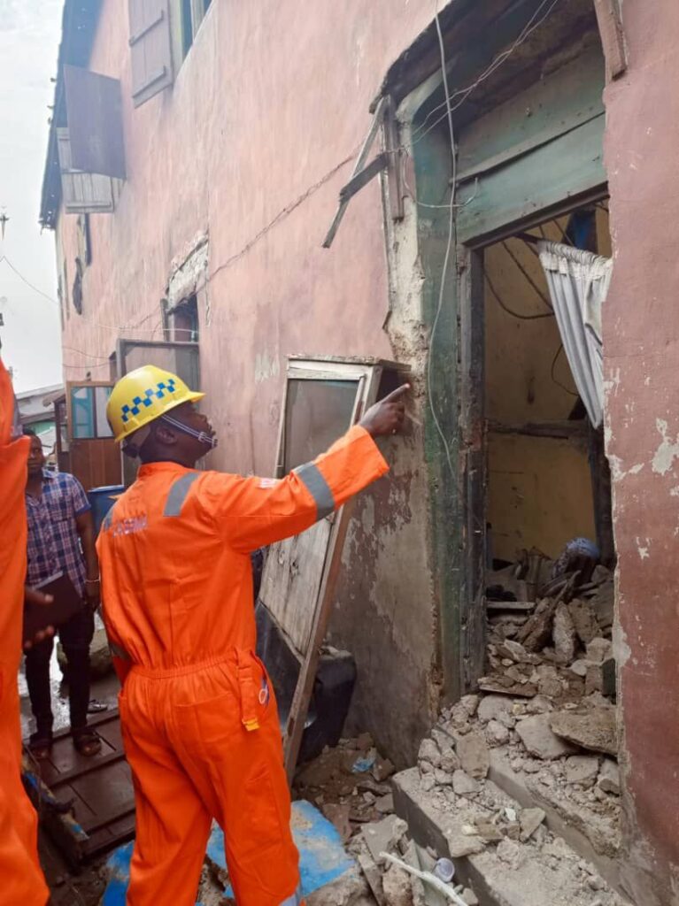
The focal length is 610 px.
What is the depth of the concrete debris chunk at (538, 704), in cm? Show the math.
Endpoints: (527, 705), (552, 705)
True size ≈ 11.3 cm
Apparent size = 552 − 527 = 25 px
Depth = focal length × true size ÷ apparent size = 610 × 11.3 ÷ 25 = 275.7 cm
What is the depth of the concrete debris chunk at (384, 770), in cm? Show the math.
Endpoints: (380, 756), (380, 782)
True size ≈ 13.2 cm
Apparent size = 782 − 756 = 26 px
Depth = focal length × true size ÷ apparent size = 610 × 13.2 ÷ 26 = 309.7 cm
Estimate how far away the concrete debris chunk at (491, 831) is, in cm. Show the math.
Endpoints: (477, 833), (502, 833)
True size ≈ 9.3 cm
Apparent size = 502 − 477 = 25 px
Depth = focal length × true size ÷ apparent size = 610 × 9.3 ÷ 25 = 226.9 cm
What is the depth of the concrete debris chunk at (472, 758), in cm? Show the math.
Endpoints: (474, 732), (474, 778)
True size ≈ 19.5 cm
Apparent size = 778 − 732 = 46 px
Depth = focal length × true size ÷ apparent size = 610 × 19.5 ÷ 46 = 258.6 cm
